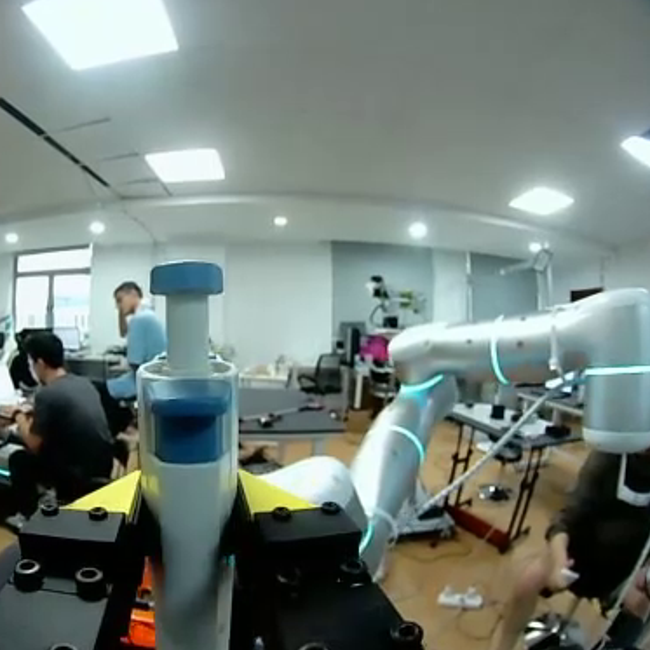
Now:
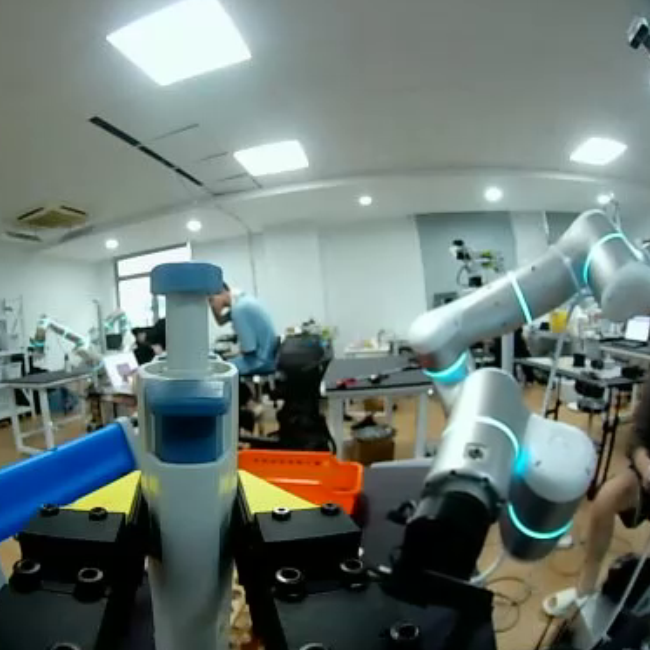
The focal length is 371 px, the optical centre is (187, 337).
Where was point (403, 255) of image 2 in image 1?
[312, 281]
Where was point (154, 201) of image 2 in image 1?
[57, 197]
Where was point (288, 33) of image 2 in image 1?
[226, 29]
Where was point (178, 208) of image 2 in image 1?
[82, 207]
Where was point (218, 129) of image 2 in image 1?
[131, 127]
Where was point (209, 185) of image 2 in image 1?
[116, 187]
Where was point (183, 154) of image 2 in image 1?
[91, 150]
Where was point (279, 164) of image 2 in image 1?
[193, 173]
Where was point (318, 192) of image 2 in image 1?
[230, 207]
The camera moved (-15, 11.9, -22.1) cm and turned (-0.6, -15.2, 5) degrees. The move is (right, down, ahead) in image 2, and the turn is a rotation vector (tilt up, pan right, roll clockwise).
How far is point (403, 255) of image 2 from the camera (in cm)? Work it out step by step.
Same point in image 1: (312, 281)
Lens distortion: too large to triangulate
Depth by eye ≈ 466.4 cm
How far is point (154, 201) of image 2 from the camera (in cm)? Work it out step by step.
Same point in image 1: (57, 197)
Lens distortion: too large to triangulate
Depth by eye ≈ 416.6 cm
